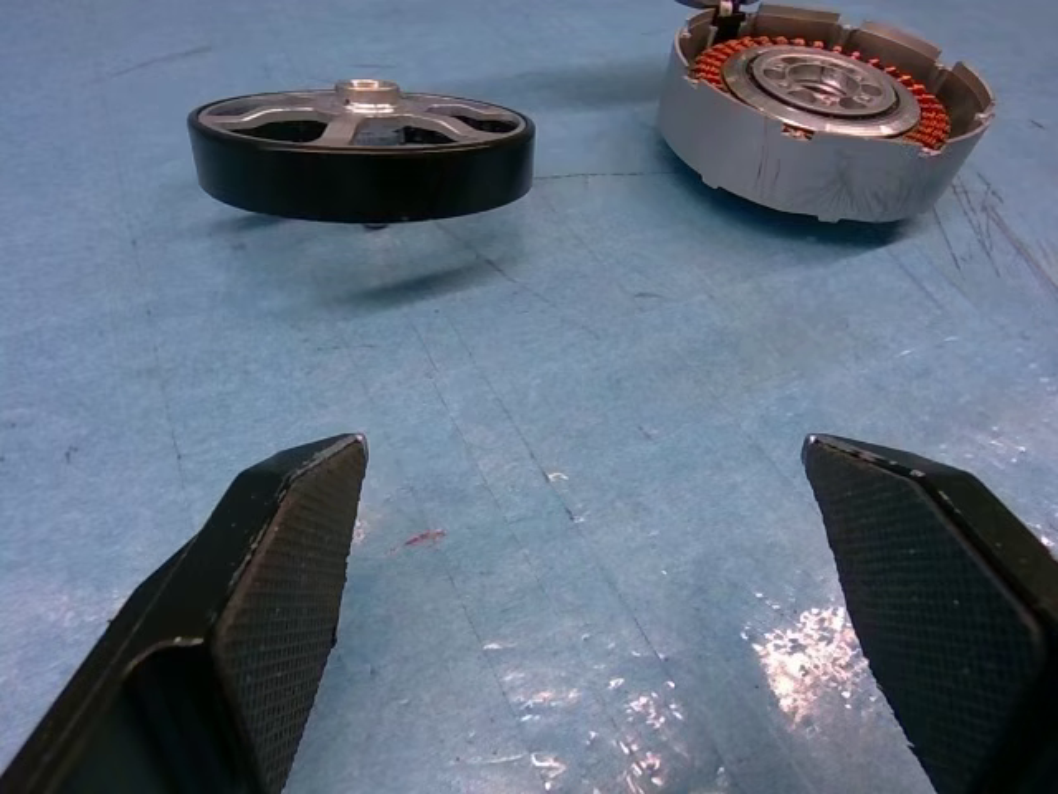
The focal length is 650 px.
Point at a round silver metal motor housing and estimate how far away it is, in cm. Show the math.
Pixel: (802, 139)
Edge pixels: (667, 78), (969, 150)
Apparent span = sqrt((969 - 667)^2 + (150 - 78)^2) = 310 px
Actual span: about 8.8 cm
Depth = focal length * actual span / apparent span = 650 * 8.8 / 310 = 18.5 cm
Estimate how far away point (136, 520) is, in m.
0.120
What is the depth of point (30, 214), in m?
0.175
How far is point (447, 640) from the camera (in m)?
0.110
